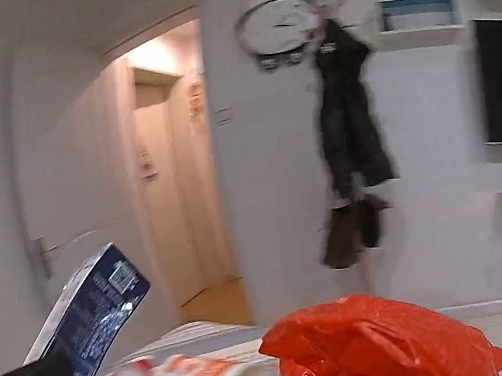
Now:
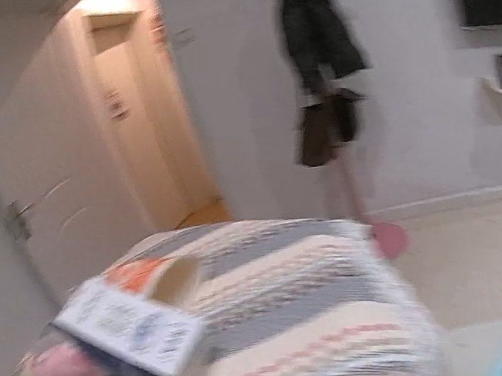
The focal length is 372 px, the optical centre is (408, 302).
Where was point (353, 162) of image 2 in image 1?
[372, 267]
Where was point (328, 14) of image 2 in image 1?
[365, 120]
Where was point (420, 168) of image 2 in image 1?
[435, 277]
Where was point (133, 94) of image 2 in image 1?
[164, 157]
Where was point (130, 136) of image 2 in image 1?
[156, 199]
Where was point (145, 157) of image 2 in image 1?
[168, 223]
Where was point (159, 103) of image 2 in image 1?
[187, 172]
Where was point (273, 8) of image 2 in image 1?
[311, 103]
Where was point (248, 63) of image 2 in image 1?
[282, 155]
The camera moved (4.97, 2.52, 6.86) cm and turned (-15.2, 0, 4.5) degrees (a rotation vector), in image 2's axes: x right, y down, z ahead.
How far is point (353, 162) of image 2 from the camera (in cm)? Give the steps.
Match in image 1: (372, 267)
Lens distortion: too large to triangulate
Depth ≈ 171.3 cm
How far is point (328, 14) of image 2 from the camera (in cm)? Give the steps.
Match in image 1: (365, 120)
Lens distortion: too large to triangulate
Depth ≈ 93.5 cm
